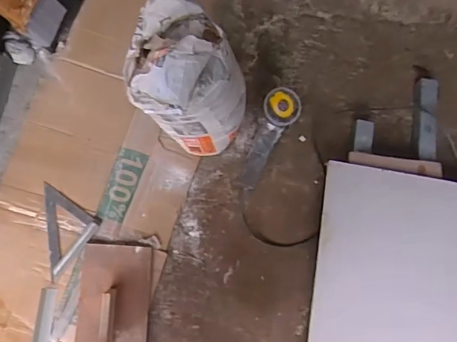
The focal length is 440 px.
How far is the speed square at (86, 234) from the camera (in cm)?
116.4
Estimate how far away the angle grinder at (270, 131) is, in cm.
122.0
